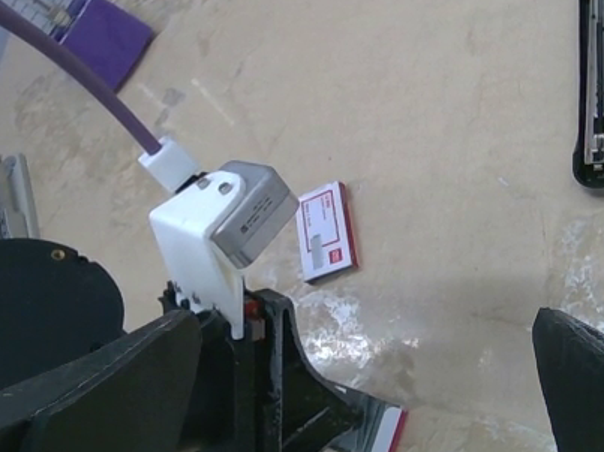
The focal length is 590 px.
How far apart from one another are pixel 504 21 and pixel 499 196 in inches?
5.35

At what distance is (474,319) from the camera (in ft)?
1.145

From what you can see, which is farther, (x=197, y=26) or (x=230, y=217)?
(x=197, y=26)

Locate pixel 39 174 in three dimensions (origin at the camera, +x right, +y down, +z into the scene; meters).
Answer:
(-0.286, -0.056, 0.682)

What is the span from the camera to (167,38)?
0.638 m

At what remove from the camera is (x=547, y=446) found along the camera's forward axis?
0.301m

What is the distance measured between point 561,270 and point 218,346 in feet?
0.659

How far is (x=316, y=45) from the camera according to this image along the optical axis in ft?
1.674

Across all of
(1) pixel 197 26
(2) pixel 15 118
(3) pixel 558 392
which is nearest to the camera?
(3) pixel 558 392

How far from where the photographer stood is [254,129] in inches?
20.32

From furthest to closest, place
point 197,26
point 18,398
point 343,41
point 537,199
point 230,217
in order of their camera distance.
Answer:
point 197,26, point 343,41, point 537,199, point 230,217, point 18,398

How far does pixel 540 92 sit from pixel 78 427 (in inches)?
14.28

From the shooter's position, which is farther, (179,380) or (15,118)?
(15,118)

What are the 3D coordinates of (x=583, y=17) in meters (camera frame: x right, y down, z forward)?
(0.174, -0.130, 0.352)

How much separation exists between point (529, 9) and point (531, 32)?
1.9cm

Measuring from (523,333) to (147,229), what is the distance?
13.77 inches

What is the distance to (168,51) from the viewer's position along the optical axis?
2.062 ft

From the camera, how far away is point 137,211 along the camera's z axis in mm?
566

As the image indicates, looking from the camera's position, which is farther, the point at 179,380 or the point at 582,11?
the point at 582,11

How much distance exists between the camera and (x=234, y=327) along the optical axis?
0.263 meters

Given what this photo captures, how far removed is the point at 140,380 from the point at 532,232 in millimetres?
289

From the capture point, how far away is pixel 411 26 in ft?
1.504

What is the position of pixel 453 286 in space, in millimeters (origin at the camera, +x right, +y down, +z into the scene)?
(96, 38, 364)
